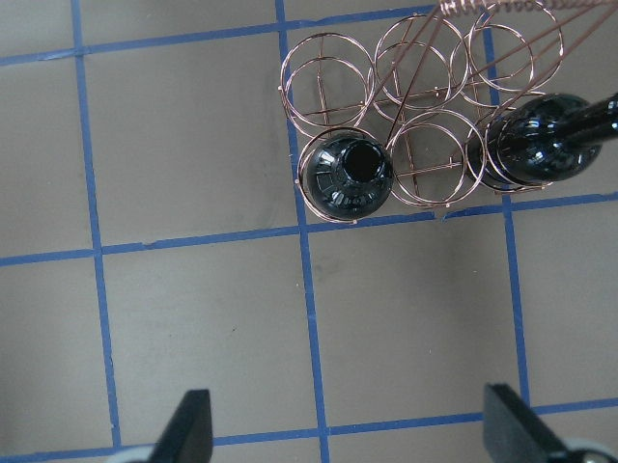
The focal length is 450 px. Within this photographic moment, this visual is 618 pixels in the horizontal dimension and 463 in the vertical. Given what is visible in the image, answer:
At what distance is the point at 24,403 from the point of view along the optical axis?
53.2 centimetres

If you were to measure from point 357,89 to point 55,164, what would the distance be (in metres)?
0.37

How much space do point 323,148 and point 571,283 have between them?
1.162 ft

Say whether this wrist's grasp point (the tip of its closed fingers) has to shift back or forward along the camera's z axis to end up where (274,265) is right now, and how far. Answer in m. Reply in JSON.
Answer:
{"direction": "forward", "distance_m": 0.364}

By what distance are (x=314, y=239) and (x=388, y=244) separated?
0.09 metres

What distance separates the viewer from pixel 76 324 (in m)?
0.53

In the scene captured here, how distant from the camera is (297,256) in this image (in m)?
0.52

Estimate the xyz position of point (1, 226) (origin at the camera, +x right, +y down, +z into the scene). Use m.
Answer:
(-0.375, -0.003, 0.530)

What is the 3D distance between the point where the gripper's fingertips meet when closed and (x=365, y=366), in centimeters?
38.0

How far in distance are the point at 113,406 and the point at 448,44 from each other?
0.58 metres

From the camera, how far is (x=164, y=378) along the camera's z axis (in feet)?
1.73

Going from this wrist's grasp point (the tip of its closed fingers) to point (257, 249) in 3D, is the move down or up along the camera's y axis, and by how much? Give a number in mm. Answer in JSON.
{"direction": "up", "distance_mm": 36}

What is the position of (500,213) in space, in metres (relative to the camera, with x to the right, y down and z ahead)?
(0.215, -0.017, 0.517)

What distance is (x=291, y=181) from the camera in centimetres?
52.3

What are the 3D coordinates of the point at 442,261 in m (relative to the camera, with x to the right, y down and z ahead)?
(0.149, 0.039, 0.519)

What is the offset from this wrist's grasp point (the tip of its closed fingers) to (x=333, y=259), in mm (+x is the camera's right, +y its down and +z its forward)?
(11, -23, 362)

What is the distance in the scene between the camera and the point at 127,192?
0.53 metres

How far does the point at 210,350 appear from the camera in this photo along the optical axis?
1.727 feet

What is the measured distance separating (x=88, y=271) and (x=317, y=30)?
15.45 inches

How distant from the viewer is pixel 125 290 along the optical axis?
0.53m

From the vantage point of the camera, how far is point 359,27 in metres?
0.52

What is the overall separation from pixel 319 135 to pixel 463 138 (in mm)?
170
